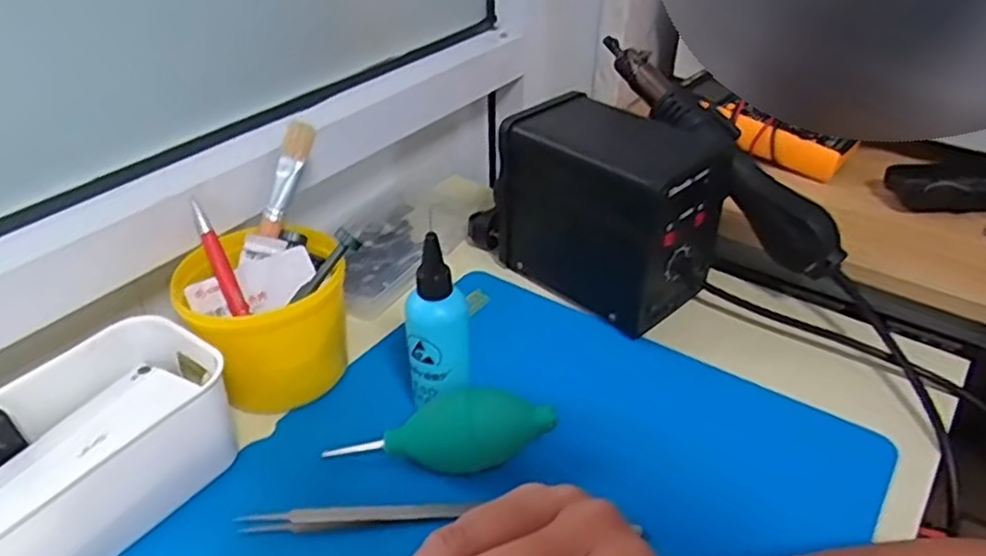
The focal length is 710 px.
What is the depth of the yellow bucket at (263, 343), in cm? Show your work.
Edges: (255, 226), (255, 413)
Real span ≈ 12.8 cm
Span in pixels = 413 − 226 = 187 px
Distance = focal length × real span ÷ span in pixels = 710 × 12.8 ÷ 187 = 48.6 cm
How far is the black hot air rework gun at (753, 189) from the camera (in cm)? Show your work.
Edges: (604, 37), (839, 272)
Real span ≈ 26.2 cm
Span in pixels = √((839 − 604)² + (272 − 37)²) = 332 px
Distance = focal length × real span ÷ span in pixels = 710 × 26.2 ÷ 332 = 56.0 cm
